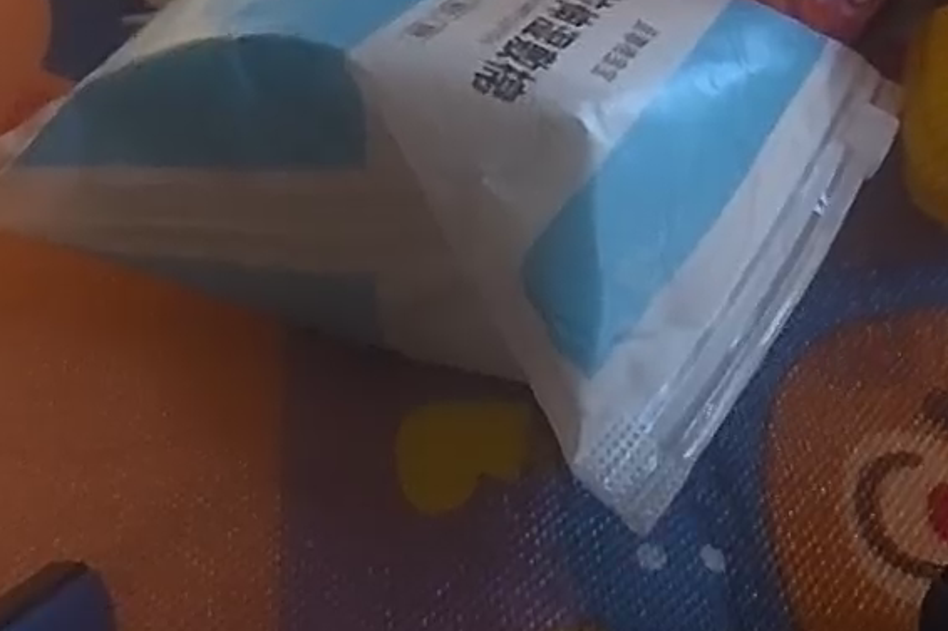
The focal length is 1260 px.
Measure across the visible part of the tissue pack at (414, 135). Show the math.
Actual size ≈ 9.7 cm
Opposite edges: (158, 18), (792, 310)
Apparent size = √((792 - 158)² + (310 - 18)²) = 698 px
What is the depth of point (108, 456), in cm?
16.8
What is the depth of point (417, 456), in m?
0.169
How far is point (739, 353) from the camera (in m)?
0.160
